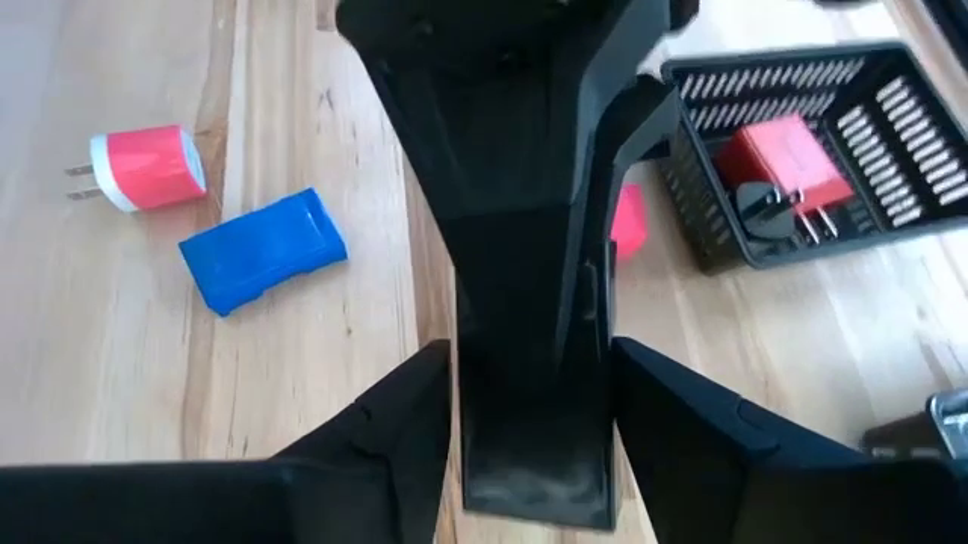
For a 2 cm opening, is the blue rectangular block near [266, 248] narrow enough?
no

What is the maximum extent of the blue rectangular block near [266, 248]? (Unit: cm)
~6.2 cm

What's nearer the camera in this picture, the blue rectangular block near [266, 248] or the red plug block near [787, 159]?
the blue rectangular block

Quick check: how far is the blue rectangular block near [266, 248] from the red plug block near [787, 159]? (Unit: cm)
~26.6 cm

